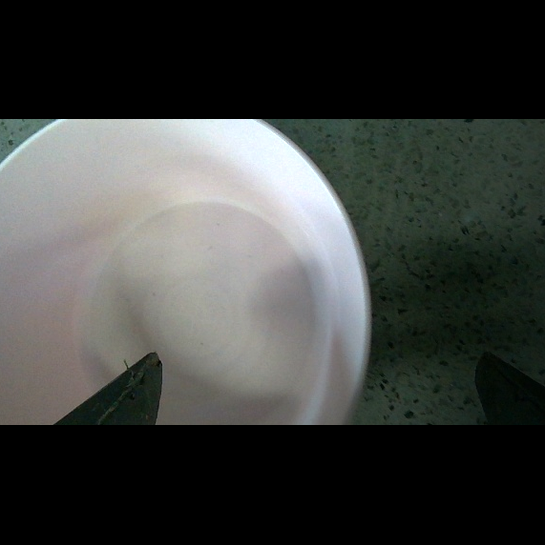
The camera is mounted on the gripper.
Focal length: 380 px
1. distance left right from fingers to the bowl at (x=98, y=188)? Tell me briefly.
For the bowl at (x=98, y=188): 7.0 cm left.
